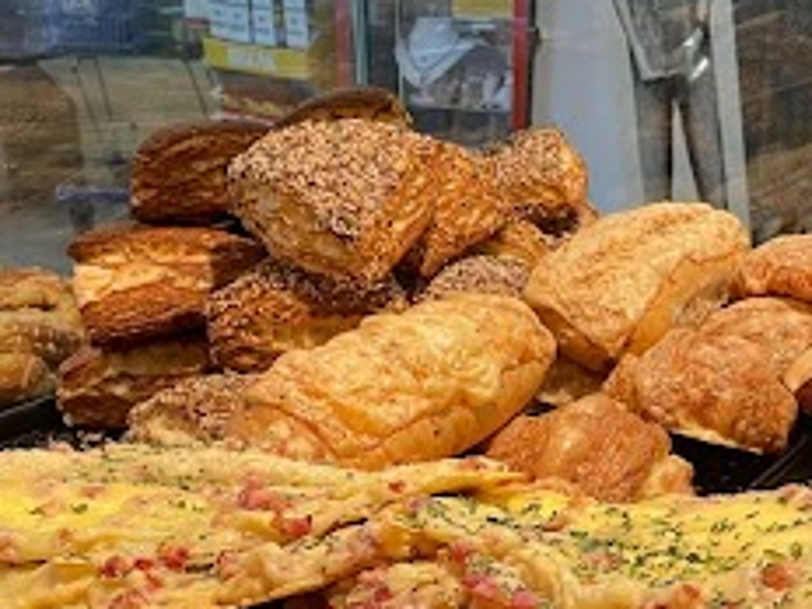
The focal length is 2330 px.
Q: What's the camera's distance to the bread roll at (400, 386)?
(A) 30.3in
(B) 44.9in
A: (A)
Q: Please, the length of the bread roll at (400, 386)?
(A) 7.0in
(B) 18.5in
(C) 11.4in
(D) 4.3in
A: (D)
